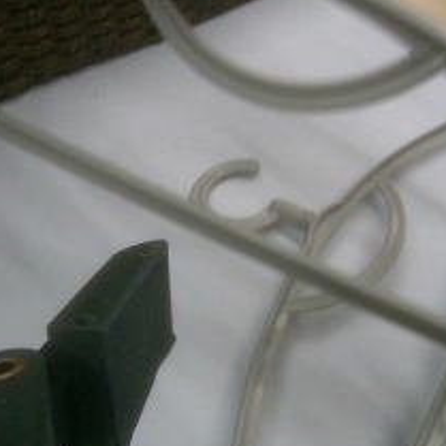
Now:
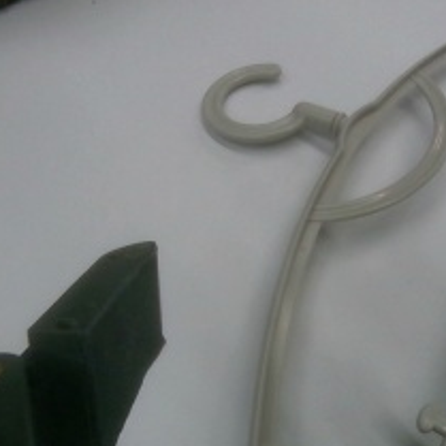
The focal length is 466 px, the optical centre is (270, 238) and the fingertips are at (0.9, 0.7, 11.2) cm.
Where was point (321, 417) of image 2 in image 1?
out of view
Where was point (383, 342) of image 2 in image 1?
[340, 421]
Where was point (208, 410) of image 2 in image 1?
out of view
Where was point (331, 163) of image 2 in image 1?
[303, 254]
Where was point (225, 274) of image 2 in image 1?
[205, 357]
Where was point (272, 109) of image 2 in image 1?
[250, 204]
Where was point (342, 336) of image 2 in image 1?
[306, 416]
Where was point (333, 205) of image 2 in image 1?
[301, 298]
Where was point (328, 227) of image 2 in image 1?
[295, 318]
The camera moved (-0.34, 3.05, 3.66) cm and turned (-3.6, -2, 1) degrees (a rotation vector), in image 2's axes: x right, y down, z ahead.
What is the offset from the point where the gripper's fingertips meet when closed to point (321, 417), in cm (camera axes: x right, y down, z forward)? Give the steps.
In image 1: out of view, so can't triangulate
Depth ≈ 17.4 cm
Right of the camera = (x − centre x) × depth / focal length = (321 − 270) × 17.4 / 466 = 1.9 cm
Down from the camera = (y − centre y) × depth / focal length = (417 − 238) × 17.4 / 466 = 6.7 cm
Offset = (right, down, depth) − fingertips = (1.9, 6.7, 17.4) − (0.9, 0.7, 11.2) = (1.0, 6.0, 6.2) cm
Between the fingers? no
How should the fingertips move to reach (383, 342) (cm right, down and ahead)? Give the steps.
In image 1: (340, 421)
Lens distortion: small
Without the rotation = (340, 421) rotated by (3.6, 2, -1) degrees = (358, 388)
Parallax in y = 388 − 342 = 46 px
Pixels from centre = 388 − 238 = 150 px
Depth = (focal length × move down − pixels from centre × move ahead) / parallax = (466 × 3.05 − 150 × 3.66) / 46 = (1421.3 − 549) / 46 = 872.3 / 46 = 19.0 cm
Right of the camera = (x − centre x) × depth / focal length = (383 − 270) × 19.0 / 466 = 4.6 cm
Down from the camera = (y − centre y) × depth / focal length = (342 − 238) × 19.0 / 466 = 4.2 cm
Offset = (right, down, depth) − fingertips = (4.6, 4.2, 19.0) − (0.9, 0.7, 11.2) = (3.7, 3.5, 7.8) cm
Between the fingers? no
